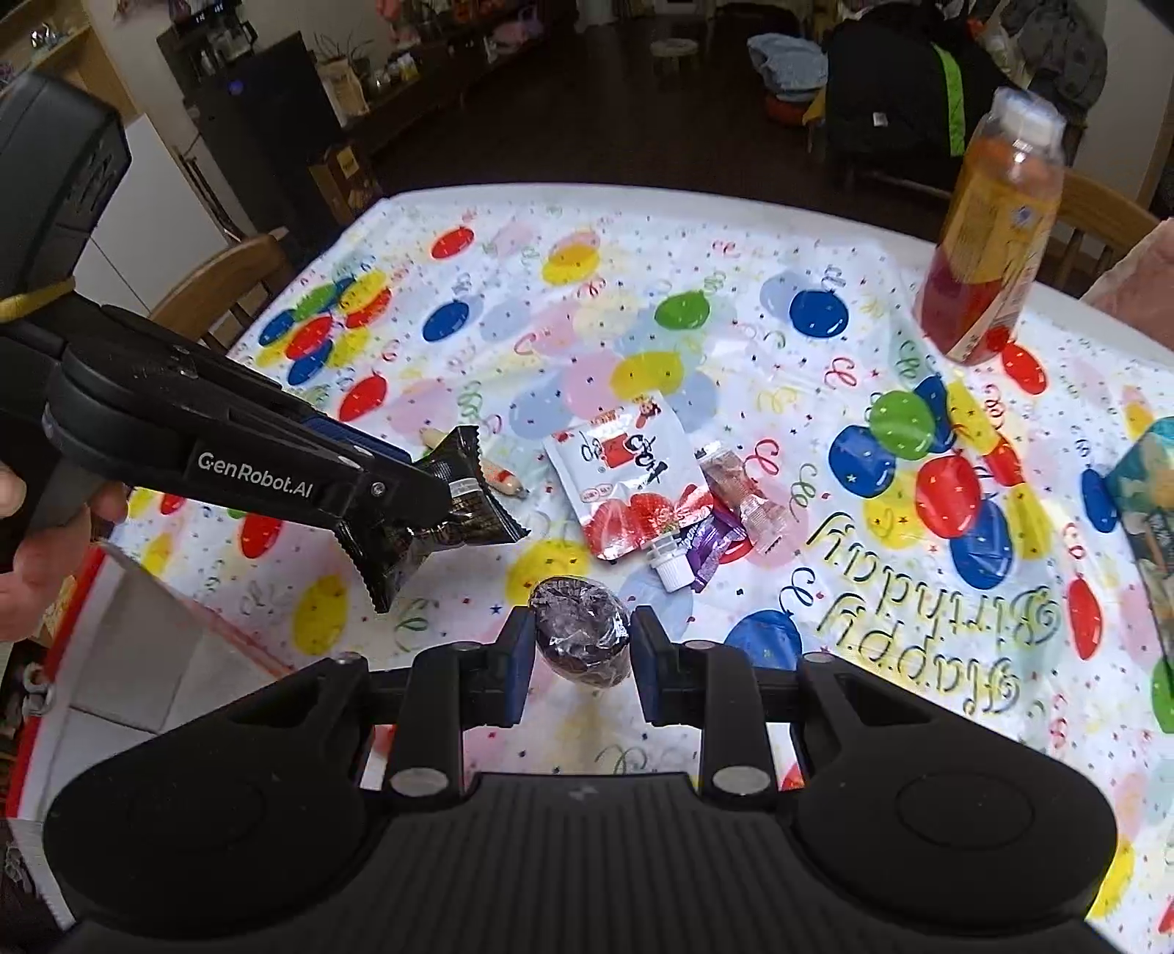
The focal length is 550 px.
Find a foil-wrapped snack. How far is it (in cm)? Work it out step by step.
Location: (580, 617)
Edges: (577, 578), (582, 683)
Size in the image = sqrt((582 - 577)^2 + (683 - 578)^2) = 105 px
Real size ≈ 3.0 cm
Distance from the camera = focal length * real size / size in the image = 550 * 3.0 / 105 = 15.7 cm
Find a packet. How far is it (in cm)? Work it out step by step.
Location: (629, 475)
Edges: (603, 414), (657, 536)
Size in the image = sqrt((657 - 603)^2 + (536 - 414)^2) = 133 px
Real size ≈ 7.0 cm
Distance from the camera = focal length * real size / size in the image = 550 * 7.0 / 133 = 28.9 cm
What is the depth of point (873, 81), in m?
1.081
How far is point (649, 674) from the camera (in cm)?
10.3
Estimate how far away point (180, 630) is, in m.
0.286
